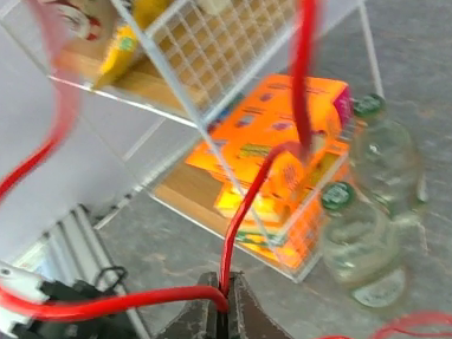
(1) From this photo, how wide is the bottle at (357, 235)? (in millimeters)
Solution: Approximately 63 millimeters.
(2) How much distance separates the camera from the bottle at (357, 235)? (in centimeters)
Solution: Maybe 37.1 centimeters.
